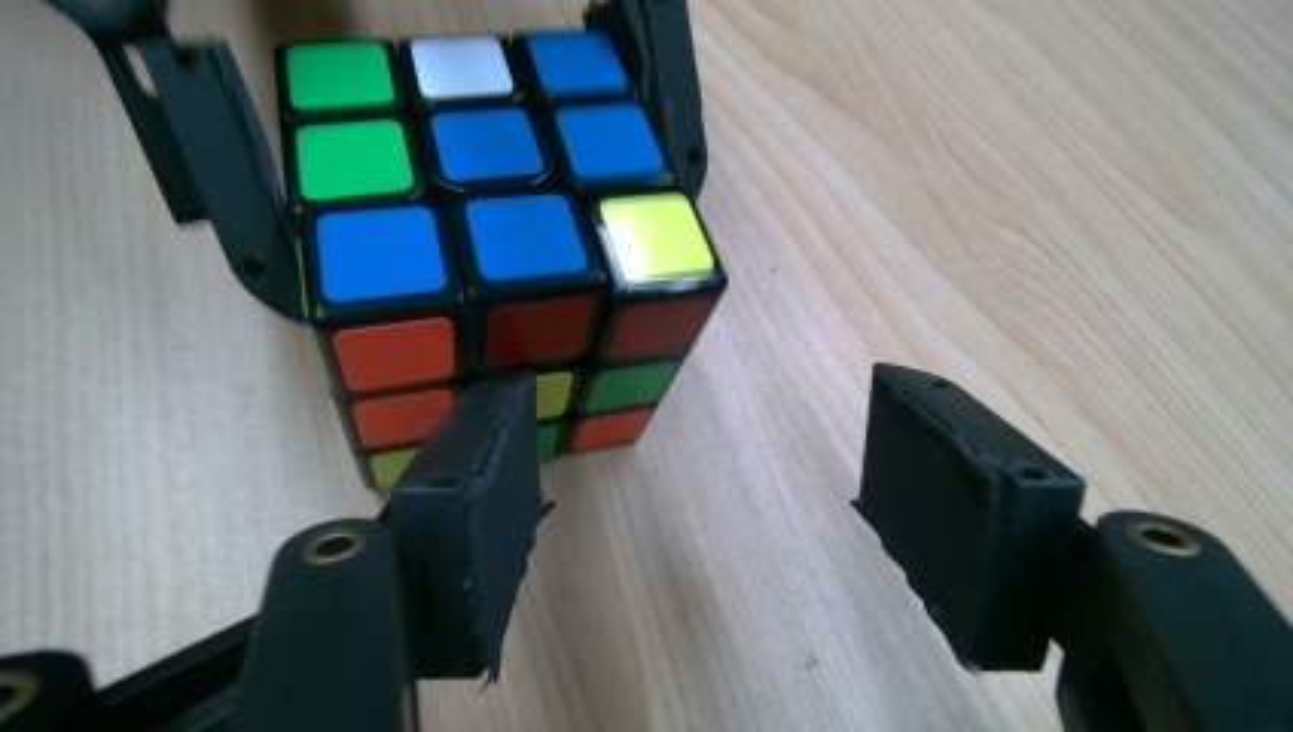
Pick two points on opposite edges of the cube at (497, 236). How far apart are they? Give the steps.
Physical span ≈ 5.0 cm
Endpoints: (306, 272), (693, 201)
Span in the image = √((693 − 306)² + (272 − 201)²) = 393 px
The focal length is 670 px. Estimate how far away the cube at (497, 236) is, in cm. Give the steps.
Distance = focal length × physical span ÷ span in the image = 670 × 5.0 ÷ 393 = 8.5 cm
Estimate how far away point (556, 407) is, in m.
0.107
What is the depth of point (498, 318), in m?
0.077
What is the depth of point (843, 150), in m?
0.204
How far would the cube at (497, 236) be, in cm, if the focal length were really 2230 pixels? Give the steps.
Distance = focal length × physical span ÷ span in the image = 2230 × 5.0 ÷ 393 = 28.4 cm
